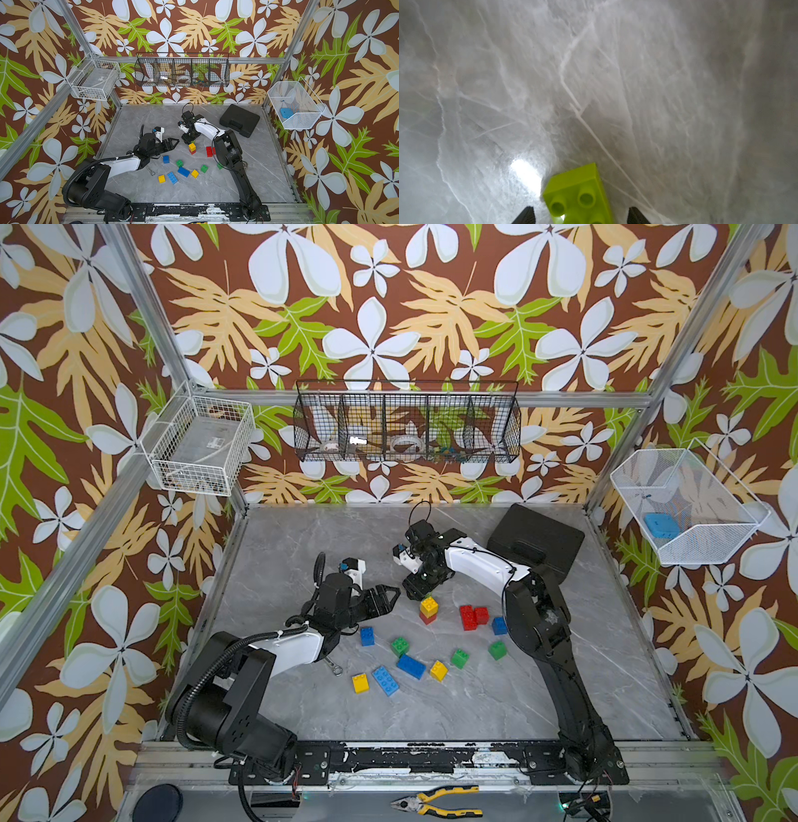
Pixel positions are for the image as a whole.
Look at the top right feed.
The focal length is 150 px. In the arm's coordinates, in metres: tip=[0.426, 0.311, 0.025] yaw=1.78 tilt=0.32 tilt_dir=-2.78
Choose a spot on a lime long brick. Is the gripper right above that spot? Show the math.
Lime long brick: pixel (583, 218)
Spot straight below the gripper: (581, 215)
Offset right in the picture ≈ 0.000 m
Offset up in the picture ≈ 0.007 m
Picture right, in the arm's axes = (cos(yaw), sin(yaw)) = (cos(1.78), sin(1.78)) = (-0.208, 0.978)
Picture up, in the arm's axes = (-sin(yaw), cos(yaw)) = (-0.978, -0.208)
Move = offset right * picture right + offset up * picture up = 0.000 * (-0.208, 0.978) + 0.007 * (-0.978, -0.208) = (-0.007, -0.001) m
Goal = tip + move = (0.426, 0.311) + (-0.007, -0.001) = (0.419, 0.310) m
Distance to move = sqrt((-0.007)^2 + (-0.001)^2) = 0.007 m
Lined up (within 0.02 m)? 0.007 < 0.02, so yes
